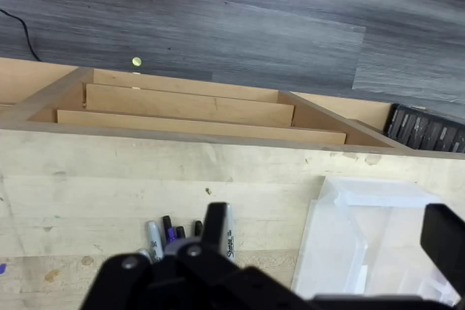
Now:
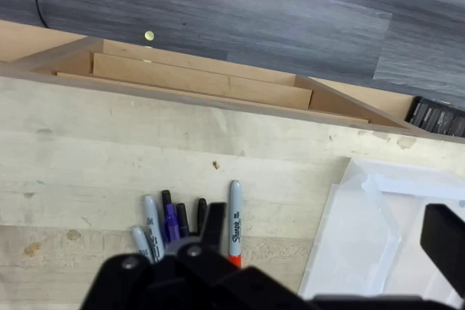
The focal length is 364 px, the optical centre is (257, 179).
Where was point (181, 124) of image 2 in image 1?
[176, 159]
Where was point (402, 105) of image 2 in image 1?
[381, 113]
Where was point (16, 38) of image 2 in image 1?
[9, 73]
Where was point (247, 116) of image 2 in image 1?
[232, 148]
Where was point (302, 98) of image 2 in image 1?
[285, 114]
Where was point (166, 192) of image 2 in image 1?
[167, 217]
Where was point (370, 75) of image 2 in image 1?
[349, 86]
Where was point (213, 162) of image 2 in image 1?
[206, 189]
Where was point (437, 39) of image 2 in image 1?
[409, 49]
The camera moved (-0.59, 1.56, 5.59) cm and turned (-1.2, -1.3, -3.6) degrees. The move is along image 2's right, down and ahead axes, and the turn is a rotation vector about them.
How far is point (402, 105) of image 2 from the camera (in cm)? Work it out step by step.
Match in image 1: (381, 113)
Lens distortion: small
Without the rotation = (381, 113) rotated by (1.2, 1.3, 3.6) degrees = (395, 113)
Parallax in y = 113 − 105 = 8 px, too small to triangulate
Depth ≈ 134.9 cm
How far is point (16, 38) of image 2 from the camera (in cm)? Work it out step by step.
Match in image 1: (9, 73)
Lens distortion: small
Without the rotation = (9, 73) rotated by (1.2, 1.3, 3.6) degrees = (27, 51)
Parallax in y = 51 − 38 = 13 px
Pixels from centre = 51 − 179 = -128 px
Depth = (focal length × move down − pixels from centre × move ahead) / parallax = (364 × 1.56 − (-128) × 5.59) / 13 = (567.84 − (-715.52)) / 13 = 1283.36 / 13 = 98.7 cm
